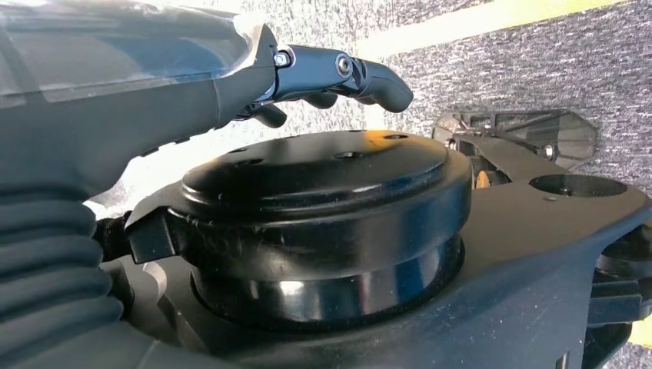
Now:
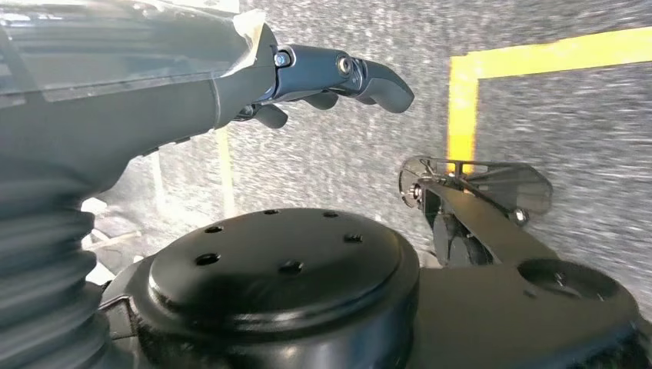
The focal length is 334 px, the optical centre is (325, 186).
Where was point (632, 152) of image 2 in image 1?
out of view
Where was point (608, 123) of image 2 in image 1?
out of view
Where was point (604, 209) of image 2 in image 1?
out of view
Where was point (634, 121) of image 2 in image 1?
out of view
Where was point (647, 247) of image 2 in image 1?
out of view
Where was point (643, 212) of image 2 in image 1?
out of view
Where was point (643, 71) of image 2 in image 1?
out of view
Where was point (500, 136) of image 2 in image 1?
[533, 84]
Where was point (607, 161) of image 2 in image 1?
out of view
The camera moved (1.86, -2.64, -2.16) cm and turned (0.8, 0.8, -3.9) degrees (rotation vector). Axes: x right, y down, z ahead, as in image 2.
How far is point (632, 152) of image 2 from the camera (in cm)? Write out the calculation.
Match in image 1: out of view, so can't triangulate
Depth by eye ≈ 25.7 cm
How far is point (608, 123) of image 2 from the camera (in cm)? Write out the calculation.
Match in image 1: out of view, so can't triangulate
Depth by eye ≈ 26.4 cm
